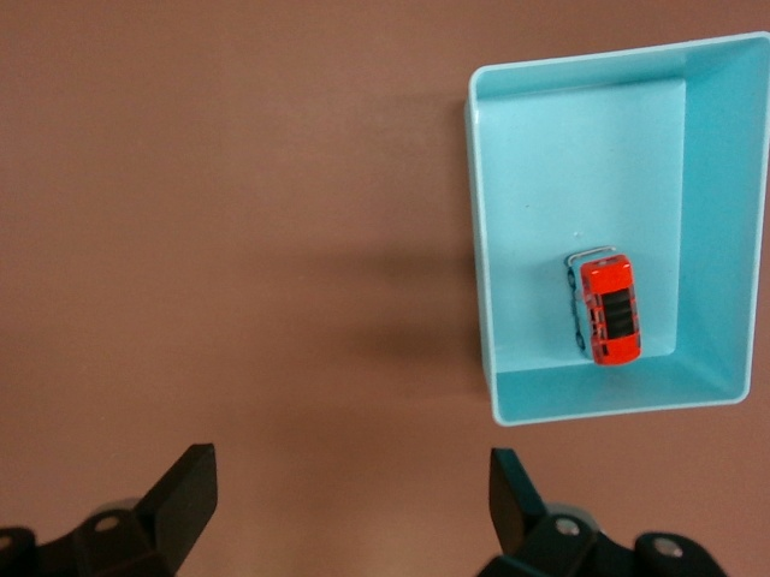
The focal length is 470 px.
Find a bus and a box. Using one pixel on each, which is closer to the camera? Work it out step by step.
Bus: at (610, 310), depth ≈ 46.6 cm
Box: at (487, 301), depth ≈ 42.1 cm
Compare the depths: 42.1 < 46.6
Closer to the camera: box
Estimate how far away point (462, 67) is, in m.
0.464
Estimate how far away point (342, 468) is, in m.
0.567
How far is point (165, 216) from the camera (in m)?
0.500
